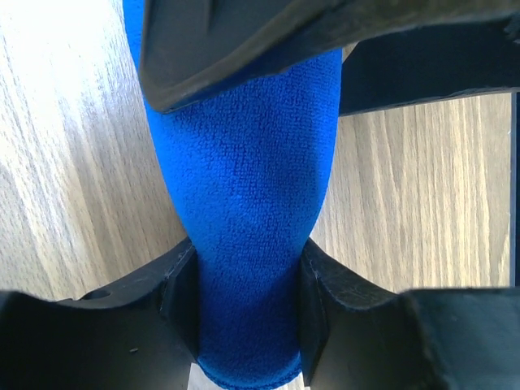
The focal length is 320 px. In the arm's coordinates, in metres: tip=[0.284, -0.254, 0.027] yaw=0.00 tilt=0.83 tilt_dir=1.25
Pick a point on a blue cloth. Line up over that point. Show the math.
Blue cloth: at (244, 154)
Going straight down, the gripper lands at: (249, 234)
Error right in the picture ≈ -0.016 m
Error up in the picture ≈ 0.035 m
Picture right, in the arm's axes = (cos(yaw), sin(yaw)) = (cos(0.00), sin(0.00)) = (1.000, 0.000)
Picture up, in the arm's axes = (-sin(yaw), cos(yaw)) = (0.000, 1.000)
Move = error right · picture right + error up · picture up = -0.016 · (1.000, 0.000) + 0.035 · (0.000, 1.000) = (-0.016, 0.035) m
Goal = tip + move = (0.284, -0.254) + (-0.016, 0.035) = (0.268, -0.219) m
Length of the move = √((-0.016)² + 0.035²) = 0.038 m
Lined up before the move (within 0.02 m)? 0.038 ≥ 0.02, so no
